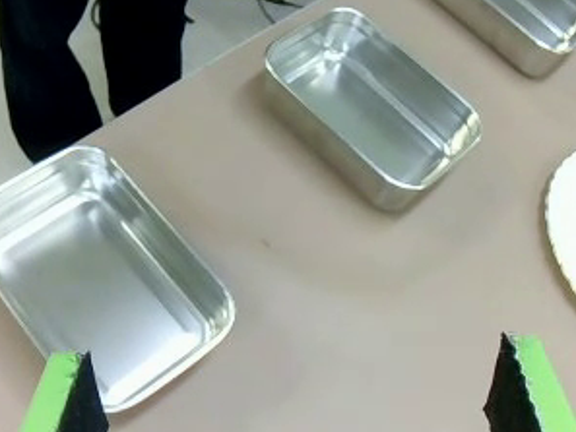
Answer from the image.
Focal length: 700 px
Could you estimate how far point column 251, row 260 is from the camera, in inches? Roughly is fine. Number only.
22
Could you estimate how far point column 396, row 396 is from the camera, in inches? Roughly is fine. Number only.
21
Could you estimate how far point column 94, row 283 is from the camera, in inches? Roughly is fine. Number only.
20
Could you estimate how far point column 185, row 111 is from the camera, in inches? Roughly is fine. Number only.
24
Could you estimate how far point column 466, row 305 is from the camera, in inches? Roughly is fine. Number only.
23
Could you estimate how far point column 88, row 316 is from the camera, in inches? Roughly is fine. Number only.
19
